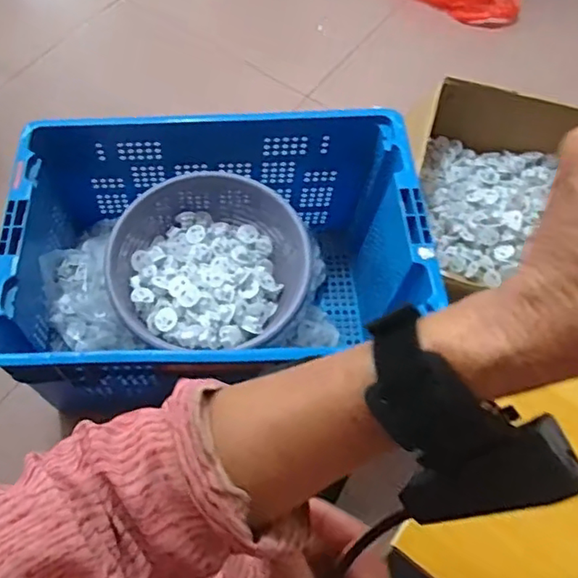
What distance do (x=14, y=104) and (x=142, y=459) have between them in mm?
1261

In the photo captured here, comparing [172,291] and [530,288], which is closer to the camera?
[530,288]

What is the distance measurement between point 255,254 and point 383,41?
80.5cm

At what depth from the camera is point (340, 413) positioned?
250mm

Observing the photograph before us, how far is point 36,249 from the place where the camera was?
79.2cm

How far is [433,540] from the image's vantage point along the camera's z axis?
0.41 m

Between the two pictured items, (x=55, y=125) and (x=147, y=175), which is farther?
(x=147, y=175)

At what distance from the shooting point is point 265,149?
0.92m

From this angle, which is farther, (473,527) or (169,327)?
(169,327)

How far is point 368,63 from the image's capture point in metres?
1.38

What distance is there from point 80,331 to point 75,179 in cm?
26.5

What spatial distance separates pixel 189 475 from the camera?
25.8cm

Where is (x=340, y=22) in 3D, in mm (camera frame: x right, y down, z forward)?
(127, -674, 1432)

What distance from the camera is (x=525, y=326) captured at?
22.4 centimetres

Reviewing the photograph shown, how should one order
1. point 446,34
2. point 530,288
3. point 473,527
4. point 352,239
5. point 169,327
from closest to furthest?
1. point 530,288
2. point 473,527
3. point 169,327
4. point 352,239
5. point 446,34

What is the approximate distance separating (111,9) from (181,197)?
66.0cm

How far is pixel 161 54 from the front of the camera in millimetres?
1274

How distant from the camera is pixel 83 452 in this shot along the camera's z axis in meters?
0.28

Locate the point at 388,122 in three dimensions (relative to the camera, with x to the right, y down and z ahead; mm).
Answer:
(148, -256, 887)

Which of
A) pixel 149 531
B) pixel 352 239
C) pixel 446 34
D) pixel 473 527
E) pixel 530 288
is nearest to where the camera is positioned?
pixel 530 288

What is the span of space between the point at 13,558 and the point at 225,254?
0.69 meters

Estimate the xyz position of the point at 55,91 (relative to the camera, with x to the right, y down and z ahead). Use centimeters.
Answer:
(-55.3, -47.0, 127.0)

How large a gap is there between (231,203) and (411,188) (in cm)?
35.2
